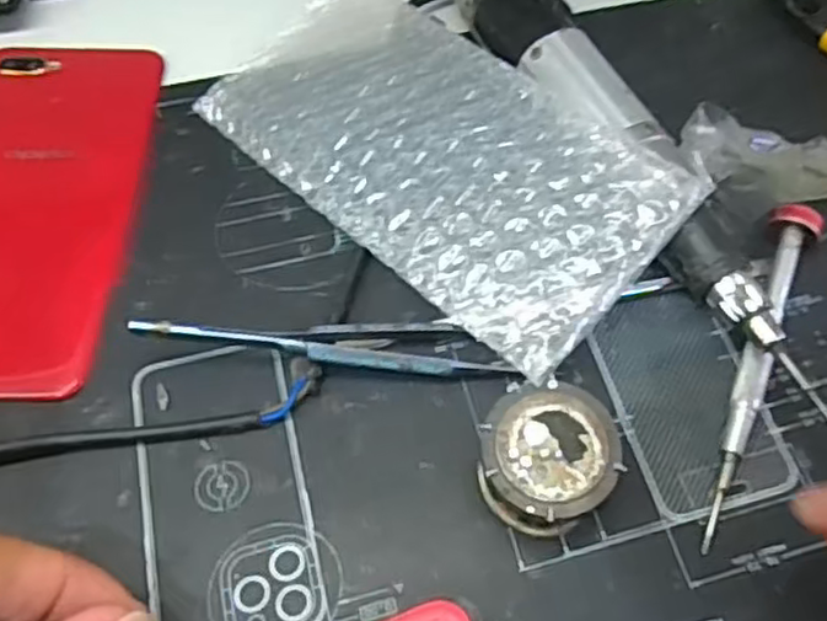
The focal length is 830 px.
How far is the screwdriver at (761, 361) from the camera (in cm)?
26.4
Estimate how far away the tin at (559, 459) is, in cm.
24.1
